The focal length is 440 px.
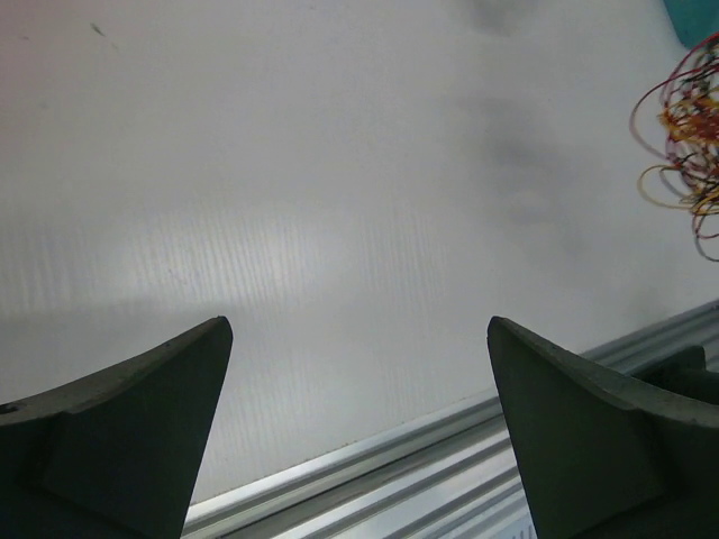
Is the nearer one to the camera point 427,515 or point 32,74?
point 32,74

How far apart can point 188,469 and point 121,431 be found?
1.50 inches

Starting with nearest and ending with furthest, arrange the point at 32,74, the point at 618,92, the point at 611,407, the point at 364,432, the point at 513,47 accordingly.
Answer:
1. the point at 611,407
2. the point at 32,74
3. the point at 364,432
4. the point at 513,47
5. the point at 618,92

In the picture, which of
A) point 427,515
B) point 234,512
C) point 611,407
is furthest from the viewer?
point 427,515

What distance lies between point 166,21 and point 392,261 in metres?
0.207

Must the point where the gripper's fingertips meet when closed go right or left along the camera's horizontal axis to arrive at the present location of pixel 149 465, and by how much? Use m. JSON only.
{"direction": "left", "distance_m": 0.040}

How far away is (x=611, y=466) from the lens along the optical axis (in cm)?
7.4

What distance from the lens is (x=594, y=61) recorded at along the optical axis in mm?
444

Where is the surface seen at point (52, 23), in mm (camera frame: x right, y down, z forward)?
(-147, -131, 224)

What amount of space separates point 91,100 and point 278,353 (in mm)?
177

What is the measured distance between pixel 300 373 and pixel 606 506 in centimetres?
23.2

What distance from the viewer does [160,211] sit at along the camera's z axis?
9.85 inches

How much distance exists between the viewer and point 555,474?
0.315ft

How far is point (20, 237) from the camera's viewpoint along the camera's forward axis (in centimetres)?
22.0

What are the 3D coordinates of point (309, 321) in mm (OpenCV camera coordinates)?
(-24, 28, 297)

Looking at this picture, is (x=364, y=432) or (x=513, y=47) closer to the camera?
(x=364, y=432)

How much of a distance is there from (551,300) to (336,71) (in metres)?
0.293

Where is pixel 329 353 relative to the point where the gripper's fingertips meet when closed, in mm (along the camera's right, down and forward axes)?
(-9, 33, 155)

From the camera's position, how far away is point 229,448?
27.3 cm

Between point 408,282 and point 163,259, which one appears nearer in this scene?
point 163,259

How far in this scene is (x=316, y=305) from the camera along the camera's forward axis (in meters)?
0.299

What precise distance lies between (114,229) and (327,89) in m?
0.165

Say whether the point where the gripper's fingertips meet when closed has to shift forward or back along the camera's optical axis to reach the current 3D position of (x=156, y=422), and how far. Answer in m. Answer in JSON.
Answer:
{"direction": "back", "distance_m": 0.051}

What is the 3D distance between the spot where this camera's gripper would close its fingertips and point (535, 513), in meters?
0.077

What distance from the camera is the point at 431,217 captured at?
1.137 ft

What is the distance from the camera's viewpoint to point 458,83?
35.7 centimetres

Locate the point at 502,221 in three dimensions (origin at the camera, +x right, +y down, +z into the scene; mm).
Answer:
(142, -53, 386)
